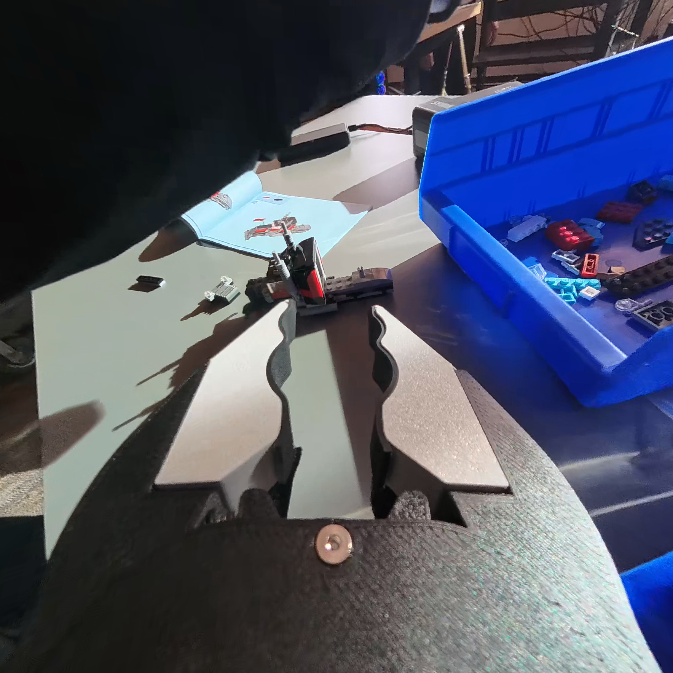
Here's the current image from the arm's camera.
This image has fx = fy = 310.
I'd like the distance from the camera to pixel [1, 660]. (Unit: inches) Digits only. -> 7.8
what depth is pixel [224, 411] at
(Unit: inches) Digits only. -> 3.1
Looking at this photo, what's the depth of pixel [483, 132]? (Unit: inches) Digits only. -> 9.3
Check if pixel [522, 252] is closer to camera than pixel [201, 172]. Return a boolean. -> false
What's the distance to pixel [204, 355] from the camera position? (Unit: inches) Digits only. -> 10.3
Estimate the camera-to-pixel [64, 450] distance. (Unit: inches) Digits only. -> 8.9
